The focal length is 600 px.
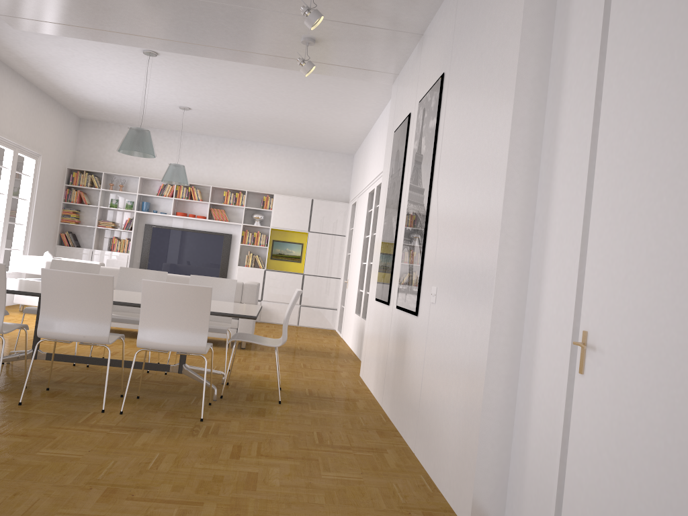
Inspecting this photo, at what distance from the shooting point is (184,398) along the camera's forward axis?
184 inches

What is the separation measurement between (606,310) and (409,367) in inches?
93.8

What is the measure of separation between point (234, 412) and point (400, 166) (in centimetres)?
267

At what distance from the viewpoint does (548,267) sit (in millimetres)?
2634

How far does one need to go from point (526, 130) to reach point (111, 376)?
407 cm

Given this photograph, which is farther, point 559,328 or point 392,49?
point 392,49

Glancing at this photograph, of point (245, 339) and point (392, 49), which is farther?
point (392, 49)

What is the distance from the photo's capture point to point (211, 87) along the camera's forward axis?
8369 millimetres

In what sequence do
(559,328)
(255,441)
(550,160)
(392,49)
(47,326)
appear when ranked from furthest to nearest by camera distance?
1. (392,49)
2. (47,326)
3. (255,441)
4. (550,160)
5. (559,328)

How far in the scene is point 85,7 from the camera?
5.61m

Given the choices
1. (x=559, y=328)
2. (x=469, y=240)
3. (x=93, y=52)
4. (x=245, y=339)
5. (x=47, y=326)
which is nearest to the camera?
(x=559, y=328)

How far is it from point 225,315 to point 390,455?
1.60 meters

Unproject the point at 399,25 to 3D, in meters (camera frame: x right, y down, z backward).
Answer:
(0.48, -1.92, -5.19)

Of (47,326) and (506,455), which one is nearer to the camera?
(506,455)

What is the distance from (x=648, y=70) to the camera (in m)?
2.01

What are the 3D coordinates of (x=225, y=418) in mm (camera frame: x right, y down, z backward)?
(-845, 1231, -4245)

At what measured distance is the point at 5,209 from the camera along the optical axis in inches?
351

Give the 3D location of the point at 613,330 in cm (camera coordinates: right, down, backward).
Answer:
(92, 29, -203)

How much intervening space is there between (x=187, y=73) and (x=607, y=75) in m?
6.59

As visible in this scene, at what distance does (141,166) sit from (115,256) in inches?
71.9

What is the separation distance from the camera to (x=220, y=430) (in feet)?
12.9

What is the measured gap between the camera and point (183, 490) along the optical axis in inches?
113

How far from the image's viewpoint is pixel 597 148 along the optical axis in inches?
89.9
